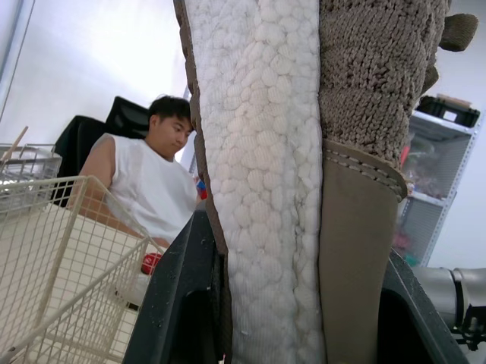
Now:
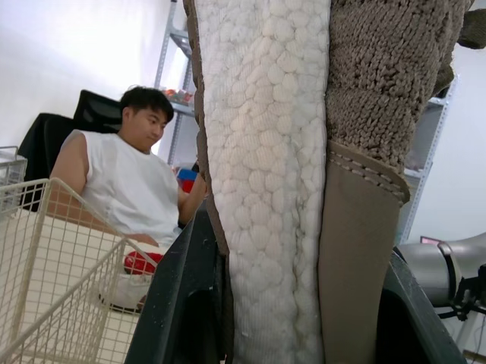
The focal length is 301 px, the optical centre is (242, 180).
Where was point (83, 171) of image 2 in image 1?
[109, 173]
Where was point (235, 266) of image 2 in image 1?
moved
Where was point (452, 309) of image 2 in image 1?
[461, 337]
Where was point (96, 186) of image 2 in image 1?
[120, 189]
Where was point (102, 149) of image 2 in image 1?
[129, 153]
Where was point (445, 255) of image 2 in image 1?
[455, 281]
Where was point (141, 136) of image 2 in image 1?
[166, 142]
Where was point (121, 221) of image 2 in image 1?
[140, 224]
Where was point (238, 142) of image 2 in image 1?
moved
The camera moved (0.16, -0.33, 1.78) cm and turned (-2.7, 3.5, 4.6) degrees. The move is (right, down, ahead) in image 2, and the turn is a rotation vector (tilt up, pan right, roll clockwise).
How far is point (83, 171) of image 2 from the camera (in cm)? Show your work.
Same point in image 1: (109, 173)
Lens distortion: small
Corrected for the turn = (109, 173) rotated by (2.7, -3.5, -4.6) degrees = (85, 170)
Shift in x = 85 - 83 = 2 px, too small to triangulate
Depth by eye ≈ 97.8 cm
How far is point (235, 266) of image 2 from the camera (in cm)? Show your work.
Same point in image 1: it moved, so can't triangulate
Depth by eye ≈ 6.0 cm
